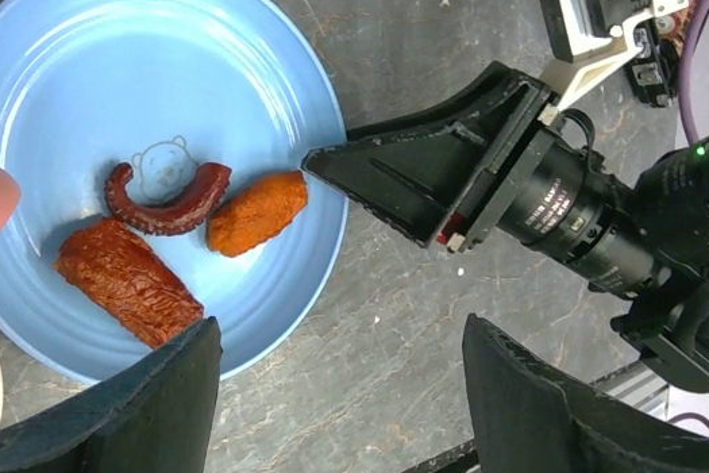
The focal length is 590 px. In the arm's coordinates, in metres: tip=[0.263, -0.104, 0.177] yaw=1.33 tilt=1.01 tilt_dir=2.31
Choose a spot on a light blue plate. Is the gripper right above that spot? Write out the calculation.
Light blue plate: at (139, 64)
Where the gripper would land: (124, 268)
Offset right in the image ~ 0.016 m
Offset up in the image ~ 0.093 m
Image right, in the arm's axes = (cos(yaw), sin(yaw)) = (cos(1.33), sin(1.33)) = (0.238, 0.971)
Image up, in the arm's axes = (-sin(yaw), cos(yaw)) = (-0.971, 0.238)
Move = offset right * image right + offset up * image up = 0.016 * (0.238, 0.971) + 0.093 * (-0.971, 0.238) = (-0.086, 0.038) m
New position = tip + move = (0.263, -0.104) + (-0.086, 0.038) = (0.177, -0.066) m
Distance to move = sqrt((-0.086)**2 + 0.038**2) = 0.094 m
Lined up (within 0.02 m)? 0.094 >= 0.02, so no
